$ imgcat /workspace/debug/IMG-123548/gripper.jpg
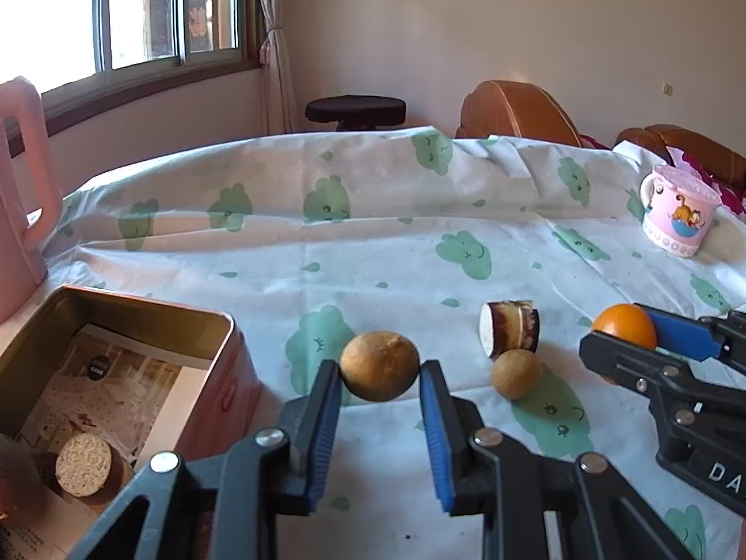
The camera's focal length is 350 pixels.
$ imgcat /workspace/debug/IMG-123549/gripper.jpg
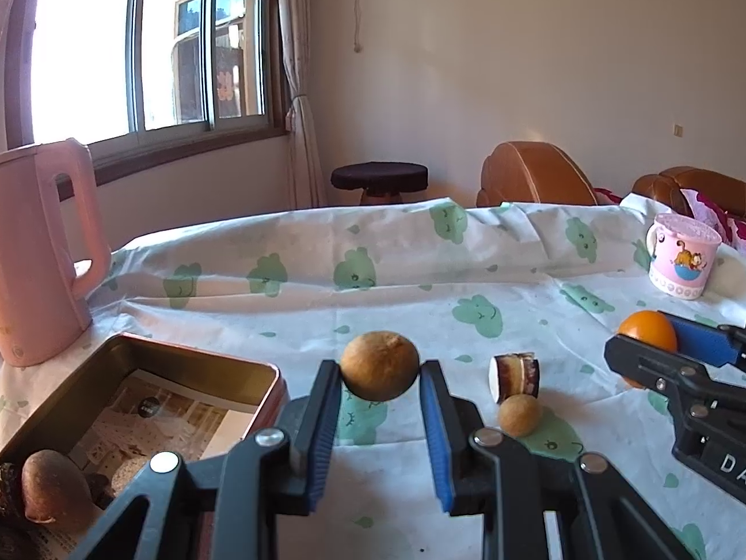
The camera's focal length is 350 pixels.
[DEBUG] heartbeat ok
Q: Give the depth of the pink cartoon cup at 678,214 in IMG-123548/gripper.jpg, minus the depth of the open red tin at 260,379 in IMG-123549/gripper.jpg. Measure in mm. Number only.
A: 92
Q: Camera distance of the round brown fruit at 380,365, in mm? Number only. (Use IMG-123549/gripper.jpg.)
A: 110
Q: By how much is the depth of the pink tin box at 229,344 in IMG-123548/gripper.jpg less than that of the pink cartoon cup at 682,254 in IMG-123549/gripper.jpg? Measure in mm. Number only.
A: 160
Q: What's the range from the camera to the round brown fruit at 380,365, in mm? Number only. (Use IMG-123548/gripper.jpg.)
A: 109
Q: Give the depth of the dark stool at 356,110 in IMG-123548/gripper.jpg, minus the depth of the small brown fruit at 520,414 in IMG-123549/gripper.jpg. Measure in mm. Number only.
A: 1576
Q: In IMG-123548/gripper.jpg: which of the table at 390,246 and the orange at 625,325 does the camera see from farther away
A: table
